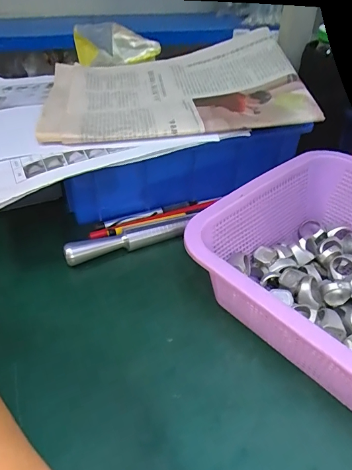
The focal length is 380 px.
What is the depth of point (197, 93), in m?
0.40
